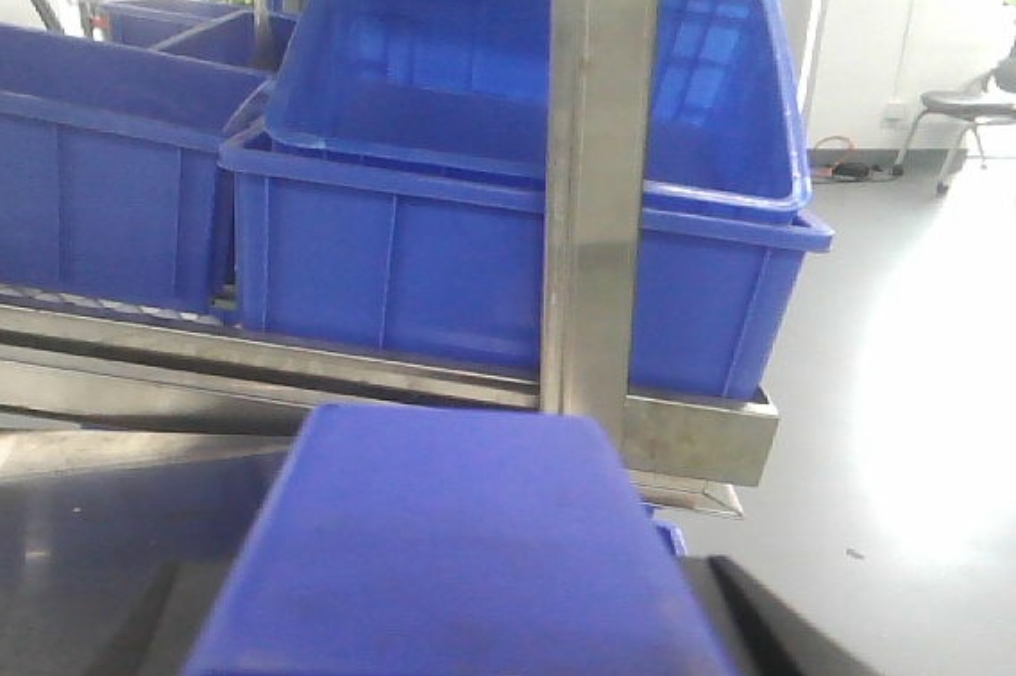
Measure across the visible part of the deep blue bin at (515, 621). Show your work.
Actual size ≈ 4.2 cm
Endpoints: (208, 621), (705, 621)
Apparent size = 705 - 208 = 497 px
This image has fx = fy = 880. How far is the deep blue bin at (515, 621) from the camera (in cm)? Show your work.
Distance from the camera = focal length × actual size / apparent size = 880 × 4.2 / 497 = 7.4 cm
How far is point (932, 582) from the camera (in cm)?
162.2
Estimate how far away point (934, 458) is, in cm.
202.1
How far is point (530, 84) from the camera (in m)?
0.953
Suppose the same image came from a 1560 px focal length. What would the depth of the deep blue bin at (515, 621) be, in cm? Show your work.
Distance from the camera = focal length × actual size / apparent size = 1560 × 4.2 / 497 = 13.2 cm
